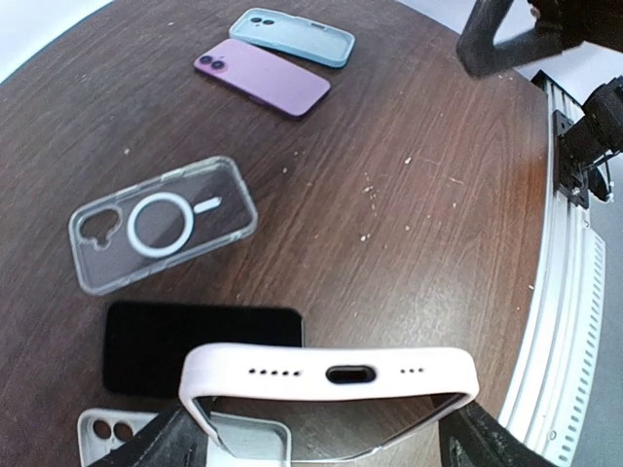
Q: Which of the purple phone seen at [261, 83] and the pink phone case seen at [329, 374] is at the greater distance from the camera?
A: The farther one is the purple phone.
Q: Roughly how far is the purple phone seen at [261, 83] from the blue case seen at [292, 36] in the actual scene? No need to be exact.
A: About 0.11 metres, straight-line.
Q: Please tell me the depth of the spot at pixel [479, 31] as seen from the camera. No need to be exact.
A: About 0.09 metres.
